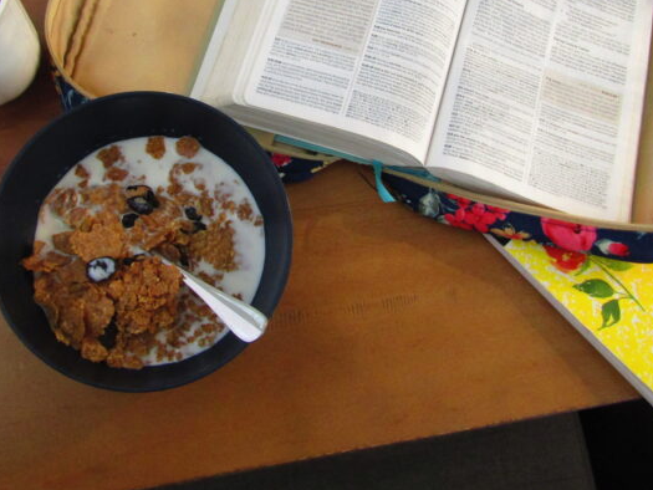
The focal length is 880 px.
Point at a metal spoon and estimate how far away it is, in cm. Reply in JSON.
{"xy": [210, 296], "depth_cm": 50.0}
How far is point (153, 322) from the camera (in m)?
0.516
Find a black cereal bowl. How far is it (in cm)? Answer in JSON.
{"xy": [64, 157], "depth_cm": 52.8}
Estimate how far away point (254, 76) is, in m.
0.546
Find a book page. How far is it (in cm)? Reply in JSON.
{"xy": [550, 70], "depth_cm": 57.6}
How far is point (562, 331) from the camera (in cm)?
56.3
